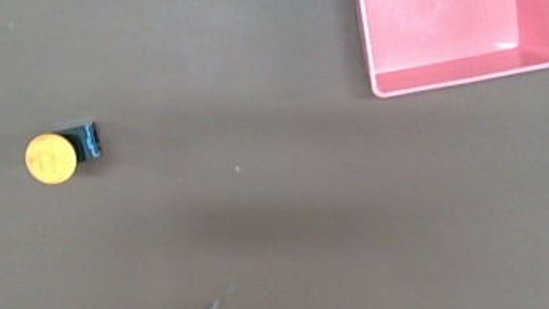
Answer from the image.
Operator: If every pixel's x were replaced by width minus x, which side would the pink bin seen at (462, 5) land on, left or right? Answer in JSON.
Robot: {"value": "left"}
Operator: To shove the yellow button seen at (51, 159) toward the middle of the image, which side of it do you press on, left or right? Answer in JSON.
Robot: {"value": "left"}
